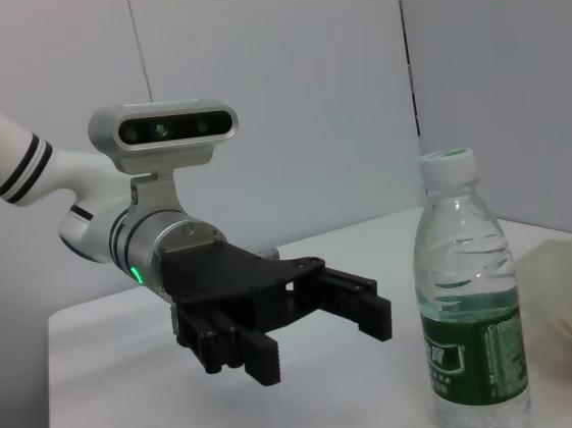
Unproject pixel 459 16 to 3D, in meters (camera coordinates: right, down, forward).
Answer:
(0.230, -0.262, 0.823)

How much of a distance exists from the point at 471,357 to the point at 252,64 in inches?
24.19

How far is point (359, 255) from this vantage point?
0.829 metres

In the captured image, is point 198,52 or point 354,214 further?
point 354,214

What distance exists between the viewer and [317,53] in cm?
91.1

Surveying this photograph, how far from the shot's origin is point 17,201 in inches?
20.34

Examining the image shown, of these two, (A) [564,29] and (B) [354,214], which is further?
(B) [354,214]

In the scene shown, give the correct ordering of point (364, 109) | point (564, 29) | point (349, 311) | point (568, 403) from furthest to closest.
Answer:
point (364, 109) → point (564, 29) → point (568, 403) → point (349, 311)

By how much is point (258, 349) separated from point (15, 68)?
2.116 ft

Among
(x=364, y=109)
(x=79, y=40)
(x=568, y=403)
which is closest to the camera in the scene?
(x=568, y=403)

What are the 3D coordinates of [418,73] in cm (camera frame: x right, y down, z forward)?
(20.3, -21.5, 94.7)

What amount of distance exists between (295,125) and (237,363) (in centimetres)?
66.2

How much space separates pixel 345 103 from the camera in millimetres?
943

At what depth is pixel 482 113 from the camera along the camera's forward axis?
2.750 feet

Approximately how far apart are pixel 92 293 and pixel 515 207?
58.9 cm

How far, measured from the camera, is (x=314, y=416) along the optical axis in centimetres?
45.7

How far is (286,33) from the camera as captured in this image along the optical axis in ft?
2.913

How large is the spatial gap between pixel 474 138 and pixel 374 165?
16.9 cm

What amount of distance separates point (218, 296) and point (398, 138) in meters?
0.722

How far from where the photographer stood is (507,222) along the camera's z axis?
84.7cm

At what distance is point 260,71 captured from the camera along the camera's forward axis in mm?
887

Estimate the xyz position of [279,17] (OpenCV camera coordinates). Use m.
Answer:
(-0.009, -0.280, 0.881)

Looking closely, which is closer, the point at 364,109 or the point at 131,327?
the point at 131,327
